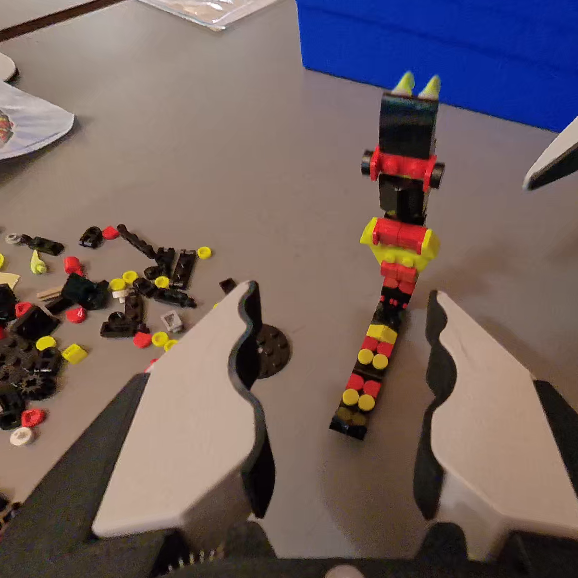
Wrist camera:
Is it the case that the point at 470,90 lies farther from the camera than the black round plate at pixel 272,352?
yes
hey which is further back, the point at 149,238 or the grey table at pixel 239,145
grey table at pixel 239,145
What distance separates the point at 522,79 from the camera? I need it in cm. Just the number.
31
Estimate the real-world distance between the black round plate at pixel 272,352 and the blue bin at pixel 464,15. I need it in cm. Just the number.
29
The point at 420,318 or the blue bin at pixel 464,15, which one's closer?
point at 420,318
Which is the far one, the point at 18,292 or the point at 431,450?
point at 18,292
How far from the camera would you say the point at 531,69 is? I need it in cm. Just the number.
30
